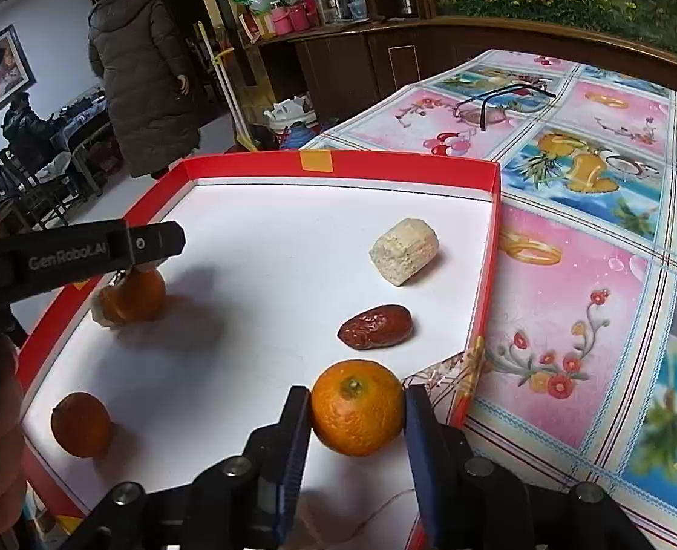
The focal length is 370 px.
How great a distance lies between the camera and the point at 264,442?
0.09m

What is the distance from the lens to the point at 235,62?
179.5 cm

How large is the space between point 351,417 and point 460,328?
0.08 meters

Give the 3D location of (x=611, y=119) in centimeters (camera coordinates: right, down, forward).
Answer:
(27.7, -16.9, 28.4)

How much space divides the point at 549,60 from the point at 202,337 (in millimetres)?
532

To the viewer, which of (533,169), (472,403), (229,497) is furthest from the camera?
(533,169)

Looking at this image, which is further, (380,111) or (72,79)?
(72,79)

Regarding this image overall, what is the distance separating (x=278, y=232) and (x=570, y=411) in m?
0.19

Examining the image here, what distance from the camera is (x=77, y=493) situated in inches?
5.17

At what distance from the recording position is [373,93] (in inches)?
52.09

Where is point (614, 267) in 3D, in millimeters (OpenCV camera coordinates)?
(151, -7, 164)

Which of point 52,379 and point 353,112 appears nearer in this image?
point 52,379

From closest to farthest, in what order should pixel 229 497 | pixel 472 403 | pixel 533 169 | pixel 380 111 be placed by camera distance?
pixel 229 497
pixel 472 403
pixel 533 169
pixel 380 111

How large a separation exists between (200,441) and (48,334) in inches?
6.14

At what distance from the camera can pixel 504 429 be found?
0.413 ft

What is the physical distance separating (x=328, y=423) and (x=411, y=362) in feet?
0.19

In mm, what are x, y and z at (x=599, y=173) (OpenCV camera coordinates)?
(196, -82, 225)

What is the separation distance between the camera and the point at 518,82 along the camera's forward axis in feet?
1.21

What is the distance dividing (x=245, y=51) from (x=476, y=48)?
4.192 ft

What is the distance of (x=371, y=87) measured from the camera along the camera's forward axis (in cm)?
130.8

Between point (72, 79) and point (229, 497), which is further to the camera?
point (72, 79)

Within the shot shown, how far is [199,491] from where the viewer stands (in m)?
0.07

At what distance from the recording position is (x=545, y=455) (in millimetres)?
113
